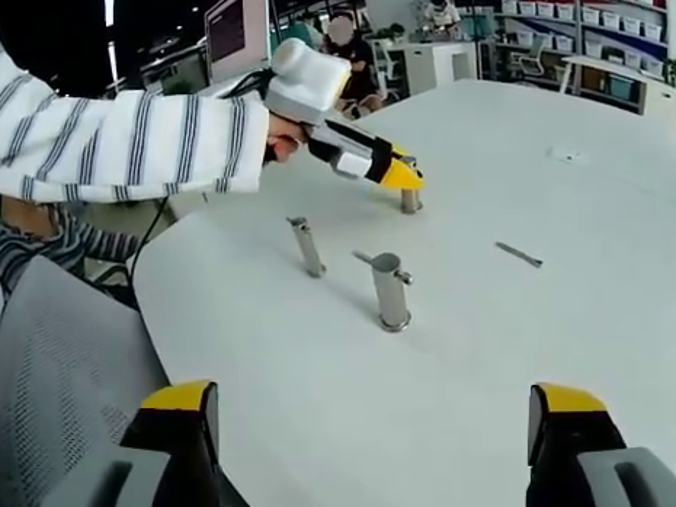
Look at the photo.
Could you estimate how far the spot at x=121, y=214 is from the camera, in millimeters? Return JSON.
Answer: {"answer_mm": 2909}
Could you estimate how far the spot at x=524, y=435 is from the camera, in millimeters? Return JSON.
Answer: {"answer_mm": 145}
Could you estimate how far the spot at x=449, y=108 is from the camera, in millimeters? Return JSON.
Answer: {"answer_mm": 659}
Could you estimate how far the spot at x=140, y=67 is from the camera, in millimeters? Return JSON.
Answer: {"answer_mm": 3562}
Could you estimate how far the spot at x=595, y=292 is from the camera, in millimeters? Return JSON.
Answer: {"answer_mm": 204}
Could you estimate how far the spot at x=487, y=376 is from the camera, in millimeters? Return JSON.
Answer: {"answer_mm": 186}
